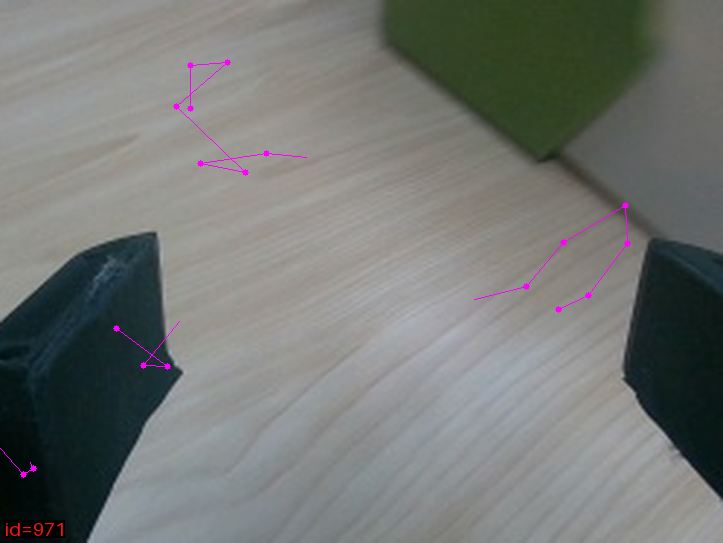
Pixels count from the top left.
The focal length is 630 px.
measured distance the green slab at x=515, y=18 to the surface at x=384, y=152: 7 centimeters
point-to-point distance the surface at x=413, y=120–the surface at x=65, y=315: 24 centimeters
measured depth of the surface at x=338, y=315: 22 centimeters
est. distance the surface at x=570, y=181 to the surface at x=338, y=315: 12 centimeters
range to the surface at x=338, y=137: 28 centimeters
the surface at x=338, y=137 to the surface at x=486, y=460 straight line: 15 centimeters
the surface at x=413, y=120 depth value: 29 centimeters
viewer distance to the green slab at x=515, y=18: 24 centimeters
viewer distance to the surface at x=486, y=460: 19 centimeters
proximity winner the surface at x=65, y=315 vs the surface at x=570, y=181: the surface at x=65, y=315
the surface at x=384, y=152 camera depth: 27 centimeters
